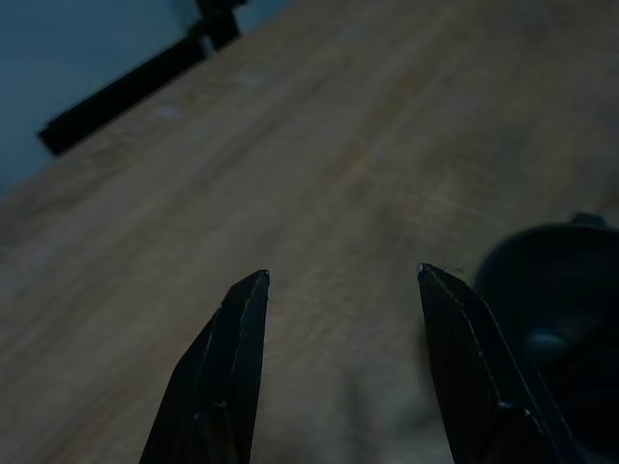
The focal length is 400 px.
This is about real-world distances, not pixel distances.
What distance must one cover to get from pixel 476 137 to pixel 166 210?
250 mm

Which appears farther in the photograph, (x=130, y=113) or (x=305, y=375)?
(x=130, y=113)

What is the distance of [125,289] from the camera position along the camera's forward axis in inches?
10.55

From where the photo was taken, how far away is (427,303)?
0.341 ft

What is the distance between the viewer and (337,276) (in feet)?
0.821

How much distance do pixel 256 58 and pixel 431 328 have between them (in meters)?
0.405

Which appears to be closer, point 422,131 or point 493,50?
point 422,131

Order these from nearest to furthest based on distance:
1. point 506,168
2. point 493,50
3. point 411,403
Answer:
point 411,403, point 506,168, point 493,50

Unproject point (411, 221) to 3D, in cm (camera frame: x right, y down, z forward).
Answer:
(6.6, -0.6, 26.9)

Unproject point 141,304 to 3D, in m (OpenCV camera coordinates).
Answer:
(-0.114, 0.049, 0.259)

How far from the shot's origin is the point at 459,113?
0.330 m

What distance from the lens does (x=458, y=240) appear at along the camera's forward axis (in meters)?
0.255

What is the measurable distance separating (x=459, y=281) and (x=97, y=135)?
397mm

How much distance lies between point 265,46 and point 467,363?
445 mm

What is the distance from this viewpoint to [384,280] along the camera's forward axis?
24.4 centimetres

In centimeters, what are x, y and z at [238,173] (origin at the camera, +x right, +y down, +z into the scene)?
(-6.2, -4.7, 32.4)

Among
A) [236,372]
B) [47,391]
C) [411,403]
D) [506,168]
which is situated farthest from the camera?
[506,168]

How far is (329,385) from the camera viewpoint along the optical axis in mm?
209

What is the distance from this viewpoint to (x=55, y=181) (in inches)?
13.86

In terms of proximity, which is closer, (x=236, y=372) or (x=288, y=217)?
(x=236, y=372)

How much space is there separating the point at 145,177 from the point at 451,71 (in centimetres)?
29.5

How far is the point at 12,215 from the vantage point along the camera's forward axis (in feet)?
1.090

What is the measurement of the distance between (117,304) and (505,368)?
0.255 metres
